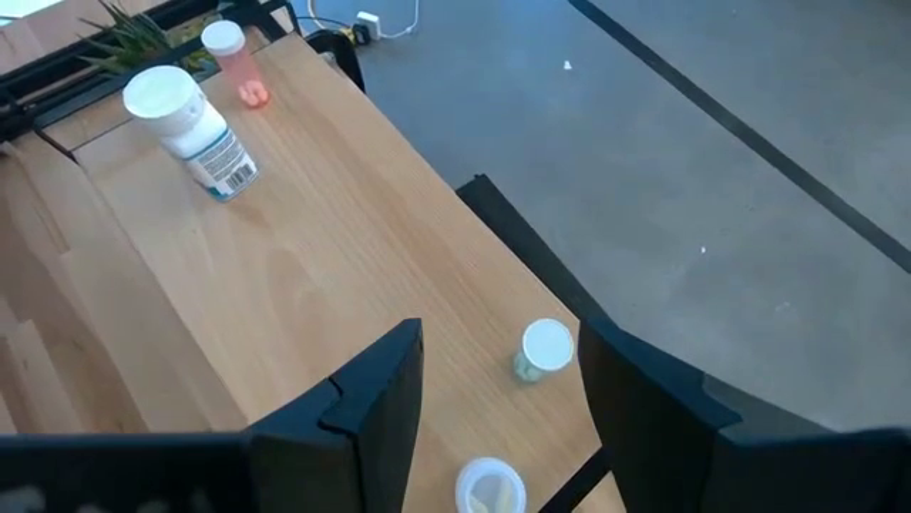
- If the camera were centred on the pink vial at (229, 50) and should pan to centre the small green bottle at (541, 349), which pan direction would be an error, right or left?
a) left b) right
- a)
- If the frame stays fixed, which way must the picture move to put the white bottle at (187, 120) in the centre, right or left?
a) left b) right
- b)
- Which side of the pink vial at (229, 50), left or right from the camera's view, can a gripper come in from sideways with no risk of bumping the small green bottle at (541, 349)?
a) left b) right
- a)
